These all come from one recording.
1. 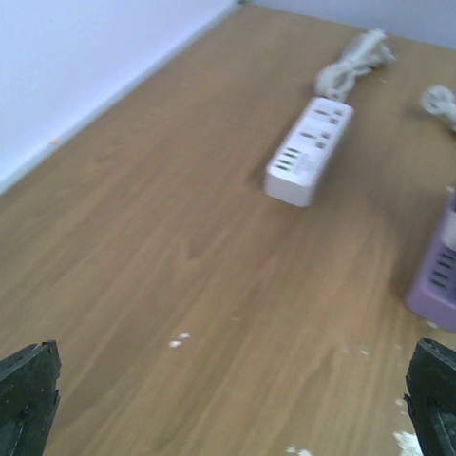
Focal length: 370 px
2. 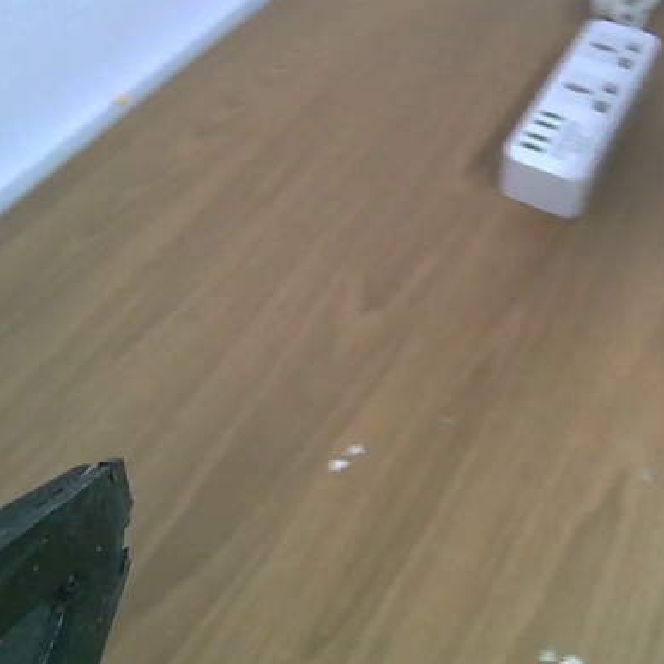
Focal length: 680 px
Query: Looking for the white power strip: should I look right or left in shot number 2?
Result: Right
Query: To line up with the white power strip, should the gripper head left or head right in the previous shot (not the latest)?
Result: Right
